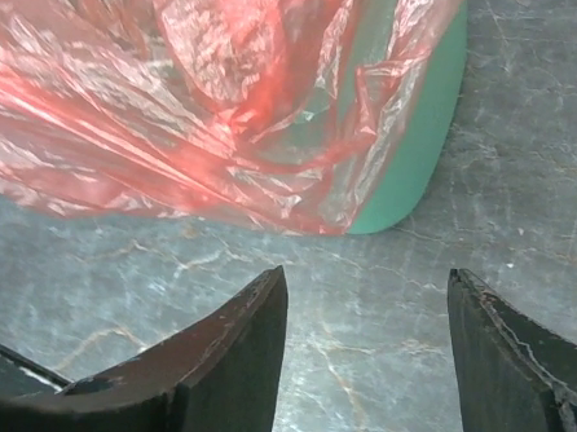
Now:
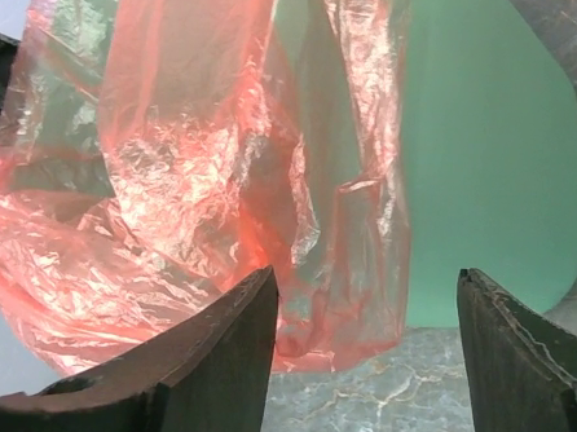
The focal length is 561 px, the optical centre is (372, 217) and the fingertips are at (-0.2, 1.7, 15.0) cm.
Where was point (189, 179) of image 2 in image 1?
out of view
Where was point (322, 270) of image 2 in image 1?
[321, 136]
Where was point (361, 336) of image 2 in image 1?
[317, 211]
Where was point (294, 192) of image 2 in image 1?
[322, 51]
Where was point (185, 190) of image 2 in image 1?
[223, 1]
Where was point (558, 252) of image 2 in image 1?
[411, 188]
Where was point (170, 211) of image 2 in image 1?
[199, 16]
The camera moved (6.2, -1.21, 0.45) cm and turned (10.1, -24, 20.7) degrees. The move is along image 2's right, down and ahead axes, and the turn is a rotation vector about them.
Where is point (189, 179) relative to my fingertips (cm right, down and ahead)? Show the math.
Same point in image 1: out of view, so can't triangulate
Estimated depth: about 14.5 cm
Right of the camera = (x - centre x) * depth / focal length = (189 - 372) * 14.5 / 561 = -4.7 cm
Down from the camera = (y - centre y) * depth / focal length = (179 - 217) * 14.5 / 561 = -1.0 cm
From the fingertips = (right, down, depth) - fingertips = (-4.7, -1.0, 14.5) - (-0.2, 1.7, 15.0) = (-4.5, -2.7, -0.5) cm
Is that point where the fingertips would close? no
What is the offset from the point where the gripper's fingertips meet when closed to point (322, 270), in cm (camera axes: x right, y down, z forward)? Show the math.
Same point in image 1: (321, 136)
Lens distortion: small
Corrected for the turn = (321, 136) rotated by (-10.1, 24, -20.7) degrees = (549, 214)
Disparity in x = 549 - 322 = 227 px
Pixels from centre = 549 - 372 = 177 px
Depth = (focal length * move right - pixels from centre * move ahead) / disparity = (561 * 6.2 - 177 * 0.45) / 227 = (3478.2 - 79.65) / 227 = 3398.55 / 227 = 15.0 cm
Right of the camera = (x - centre x) * depth / focal length = (322 - 372) * 15.0 / 561 = -1.3 cm
Down from the camera = (y - centre y) * depth / focal length = (270 - 217) * 15.0 / 561 = 1.4 cm
From the fingertips = (right, down, depth) - fingertips = (-1.3, 1.4, 15.0) - (-0.2, 1.7, 15.0) = (-1.1, -0.3, 0.0) cm
Is that point where the fingertips would close? yes
